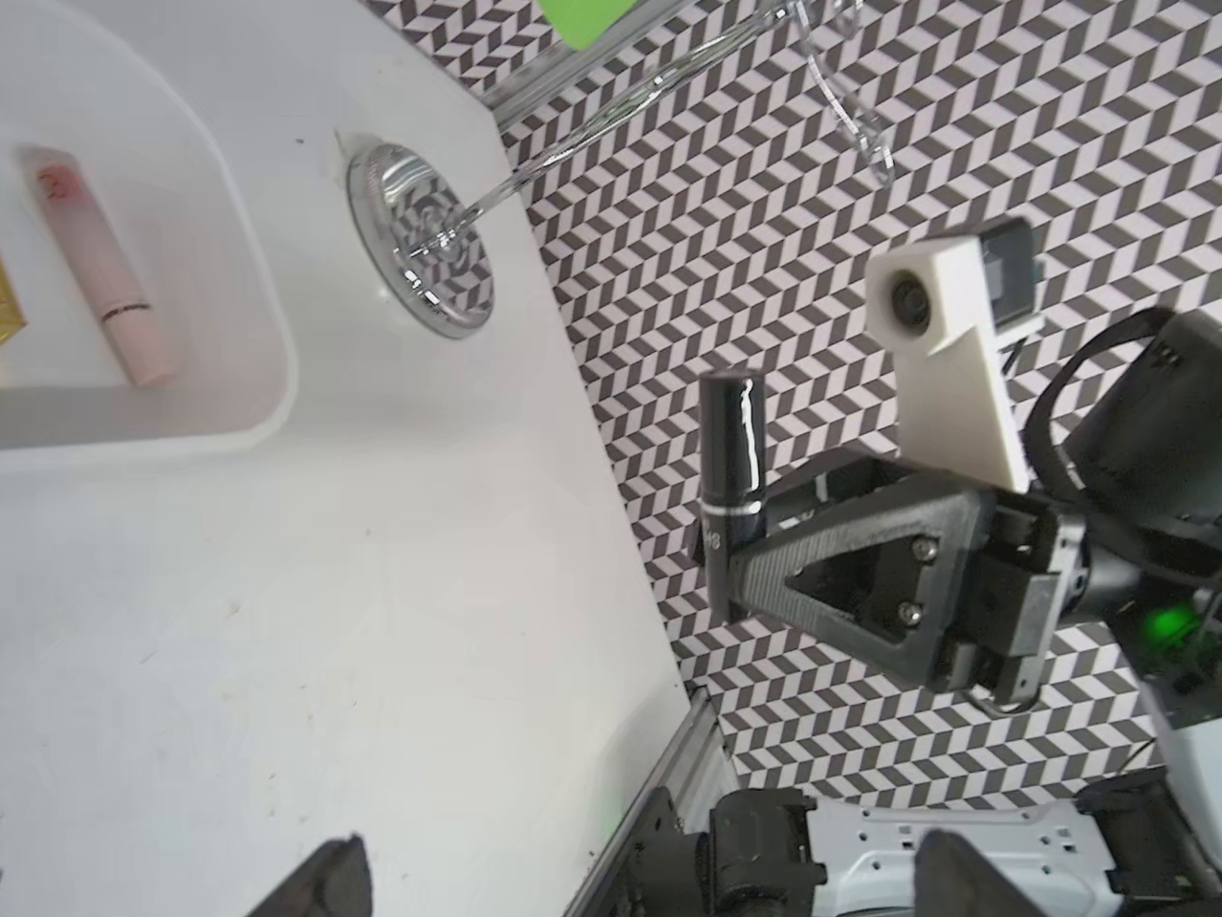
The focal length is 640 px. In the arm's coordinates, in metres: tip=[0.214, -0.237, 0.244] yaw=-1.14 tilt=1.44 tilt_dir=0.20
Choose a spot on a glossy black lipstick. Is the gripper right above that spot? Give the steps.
Glossy black lipstick: at (731, 457)
Spot straight below the gripper: below the image
Gap right in the image: about 0.036 m
Gap up in the image: about 0.111 m
Image right, in the arm's axes = (cos(yaw), sin(yaw)) = (cos(-1.14), sin(-1.14)) = (0.418, -0.909)
Image up, in the arm's axes = (-sin(yaw), cos(yaw)) = (0.909, 0.418)
Move = gap right * image right + gap up * image up = 0.036 * (0.418, -0.909) + 0.111 * (0.909, 0.418) = (0.116, 0.014) m
New position = tip + move = (0.214, -0.237) + (0.116, 0.014) = (0.330, -0.223) m
Distance to move = sqrt(0.116^2 + 0.014^2) = 0.117 m
Lined up (within 0.02 m)? 0.117 >= 0.02, so no
